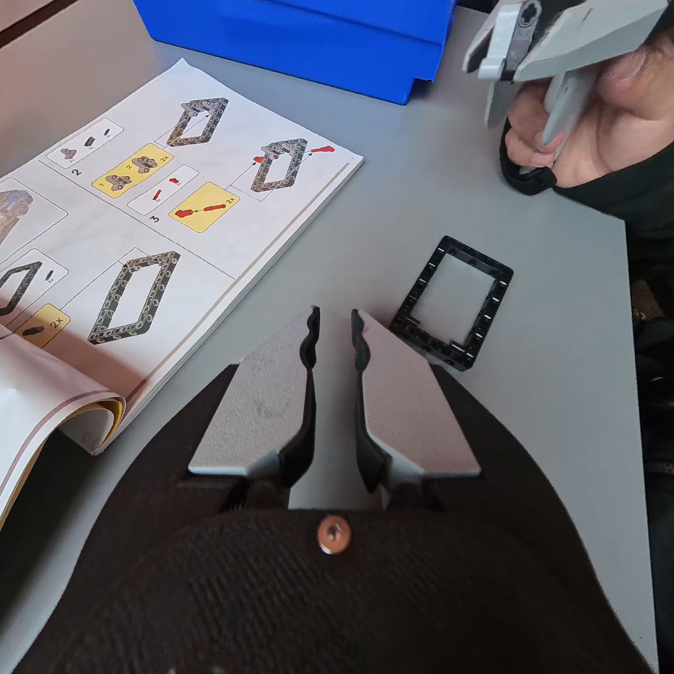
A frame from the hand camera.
Input: the depth at point (x=603, y=41)?
Output: around 11.6 cm
Input: Which is closer: point (x=585, y=117), point (x=414, y=365)?
Output: point (x=414, y=365)
Input: If I drew a straight line from point (x=204, y=500) to point (x=659, y=44), how long would it be?
Output: around 27.7 cm
Input: Of point (x=204, y=500) and point (x=292, y=303), which lies nearer to the camera?
Output: point (x=204, y=500)
Input: Please tell me the depth of point (x=659, y=44) as seen from the camera.
Output: around 14.3 cm
